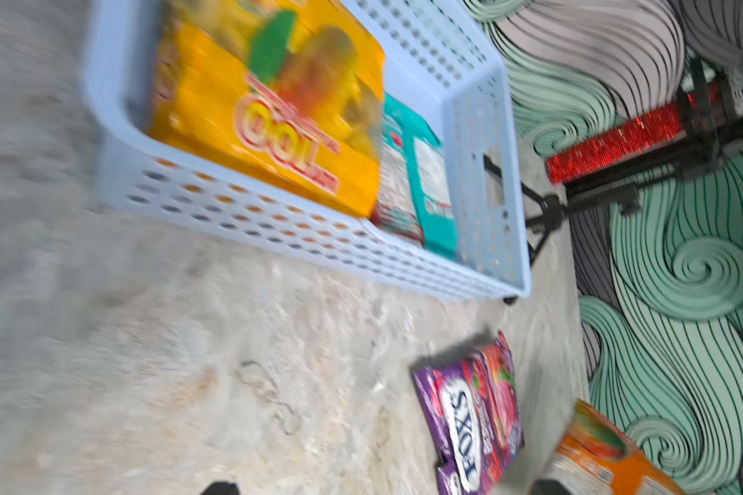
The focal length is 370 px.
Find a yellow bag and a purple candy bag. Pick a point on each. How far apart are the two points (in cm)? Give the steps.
Yellow bag: pixel (270, 62), depth ≈ 20.9 cm
Purple candy bag: pixel (466, 393), depth ≈ 35.1 cm
Gap across the image ≈ 25.4 cm
Depth gap = 35.1 - 20.9 = 14.2 cm
Total distance = √(gap across the image² + depth gap²) = √(25.4² + 14.2²) = 29.1 cm
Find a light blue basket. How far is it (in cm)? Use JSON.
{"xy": [444, 69], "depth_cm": 41.0}
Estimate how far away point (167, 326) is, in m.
0.202
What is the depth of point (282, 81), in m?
0.214
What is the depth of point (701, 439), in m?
0.623
